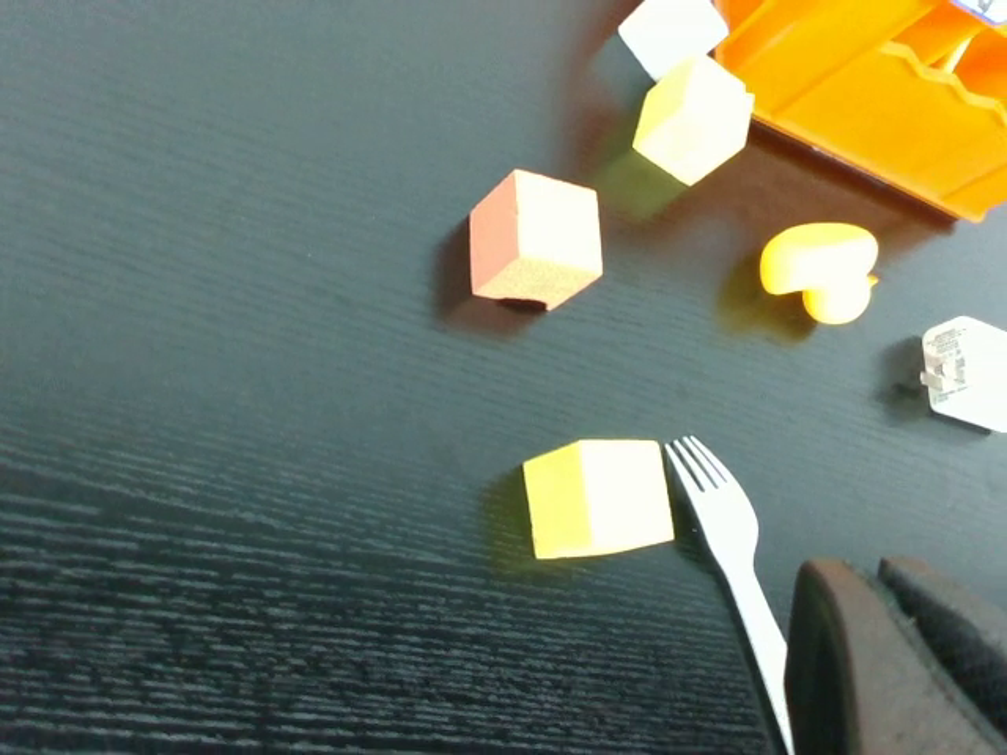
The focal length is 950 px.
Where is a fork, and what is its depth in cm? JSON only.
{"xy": [721, 507], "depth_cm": 38.1}
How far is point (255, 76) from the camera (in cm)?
34.9
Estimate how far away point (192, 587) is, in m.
0.28
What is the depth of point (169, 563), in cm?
28.1
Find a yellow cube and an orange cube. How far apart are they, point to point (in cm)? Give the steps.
Yellow cube: pixel (595, 491), depth ≈ 32.5 cm
Orange cube: pixel (532, 228), depth ≈ 34.1 cm
Offset in the image plane ≈ 9.5 cm
Depth offset = 34.1 − 32.5 = 1.6 cm
Distance = √(offset in the image plane² + depth offset²) = √(9.5² + 1.6²) = 9.6 cm
